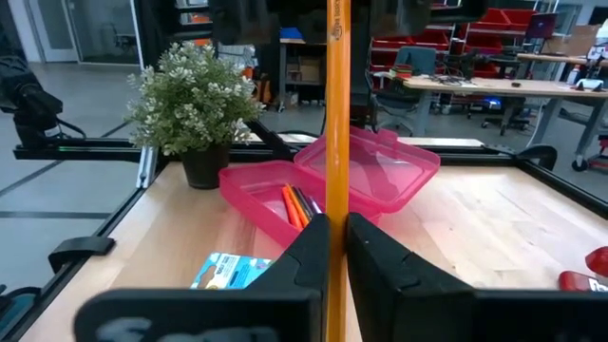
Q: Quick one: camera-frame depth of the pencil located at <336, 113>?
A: 9.7cm.
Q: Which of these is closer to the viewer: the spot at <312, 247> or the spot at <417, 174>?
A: The spot at <312, 247>.
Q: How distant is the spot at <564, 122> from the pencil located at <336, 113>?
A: 391.5cm.
